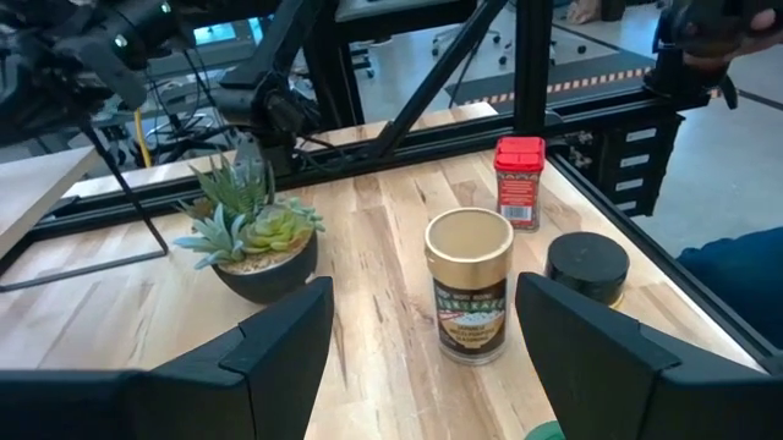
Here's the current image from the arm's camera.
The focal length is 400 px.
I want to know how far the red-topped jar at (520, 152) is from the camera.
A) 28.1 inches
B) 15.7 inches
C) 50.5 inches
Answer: B
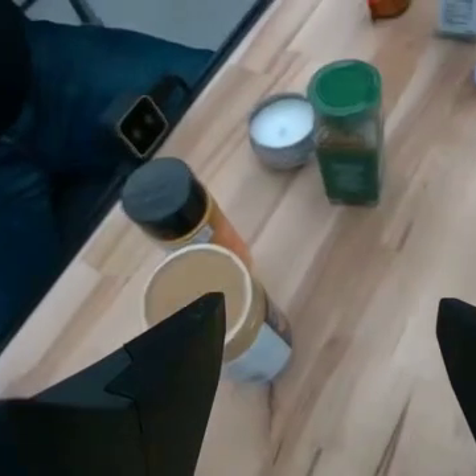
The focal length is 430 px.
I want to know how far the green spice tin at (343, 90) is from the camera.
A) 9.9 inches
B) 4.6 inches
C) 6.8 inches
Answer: A
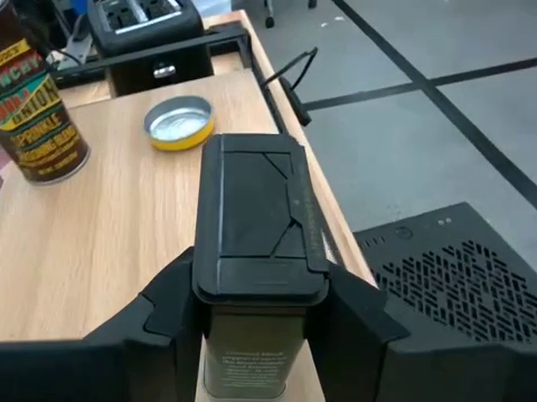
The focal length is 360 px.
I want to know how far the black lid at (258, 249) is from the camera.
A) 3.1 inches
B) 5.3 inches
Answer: A
